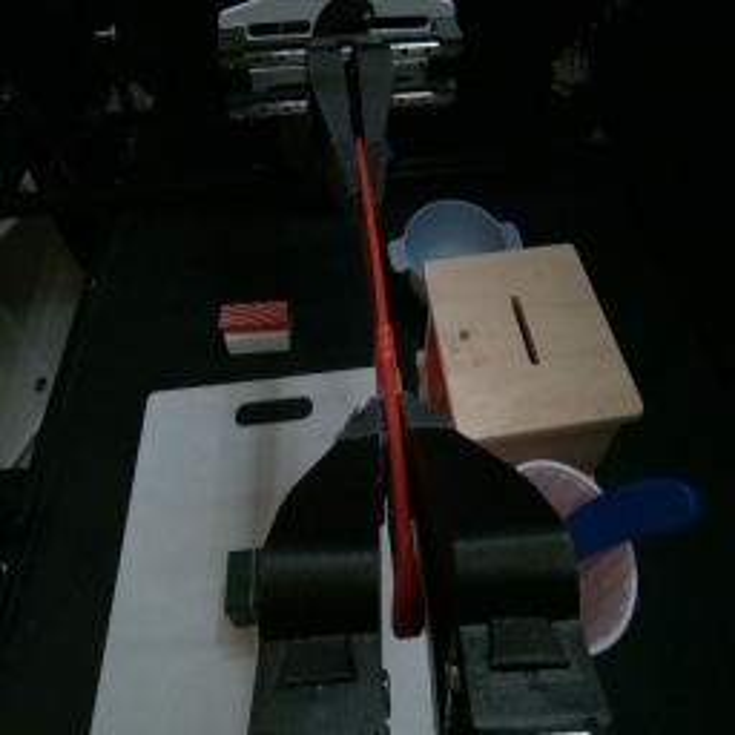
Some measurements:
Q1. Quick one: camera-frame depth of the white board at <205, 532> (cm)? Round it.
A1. 40 cm

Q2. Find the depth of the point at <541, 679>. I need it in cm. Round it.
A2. 7 cm

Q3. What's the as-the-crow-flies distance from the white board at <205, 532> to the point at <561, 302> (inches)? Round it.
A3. 13 in

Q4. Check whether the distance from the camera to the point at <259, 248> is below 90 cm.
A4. yes

